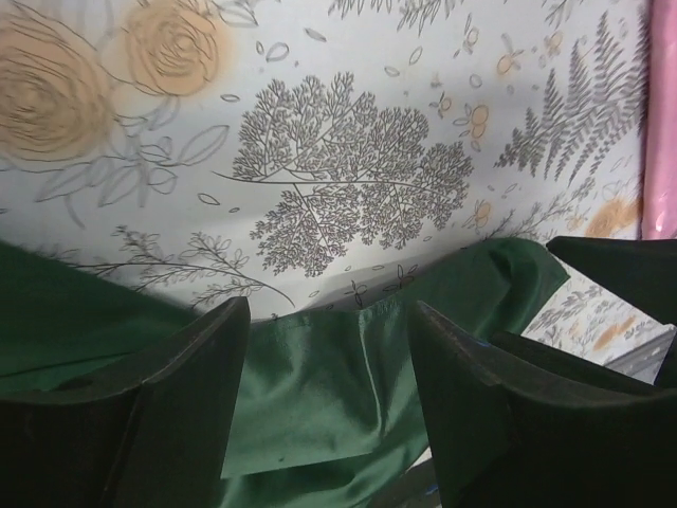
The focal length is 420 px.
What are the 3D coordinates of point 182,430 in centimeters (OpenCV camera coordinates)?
(-3.1, 3.6, 8.6)

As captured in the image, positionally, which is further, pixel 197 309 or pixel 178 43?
pixel 197 309

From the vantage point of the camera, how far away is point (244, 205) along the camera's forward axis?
0.163m

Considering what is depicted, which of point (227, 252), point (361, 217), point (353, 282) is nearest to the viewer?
point (227, 252)

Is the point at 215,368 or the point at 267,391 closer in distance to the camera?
the point at 215,368

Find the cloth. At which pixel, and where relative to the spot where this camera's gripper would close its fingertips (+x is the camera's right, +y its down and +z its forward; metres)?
[328, 372], offset (0.000, 0.040, 0.063)

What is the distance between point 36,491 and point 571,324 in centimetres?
44.8

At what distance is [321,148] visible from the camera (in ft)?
0.546

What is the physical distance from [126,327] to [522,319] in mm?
252

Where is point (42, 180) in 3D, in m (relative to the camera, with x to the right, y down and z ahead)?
(-0.087, -0.024, 0.125)

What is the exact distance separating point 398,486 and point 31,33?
0.424 meters

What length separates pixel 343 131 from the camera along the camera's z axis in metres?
0.168

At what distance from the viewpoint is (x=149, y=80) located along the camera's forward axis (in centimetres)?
12.5

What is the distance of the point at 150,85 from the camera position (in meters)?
0.126

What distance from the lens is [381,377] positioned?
0.721ft

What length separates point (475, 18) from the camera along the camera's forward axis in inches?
6.72

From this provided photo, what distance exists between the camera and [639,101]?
262 millimetres

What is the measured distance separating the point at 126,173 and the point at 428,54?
0.411 ft
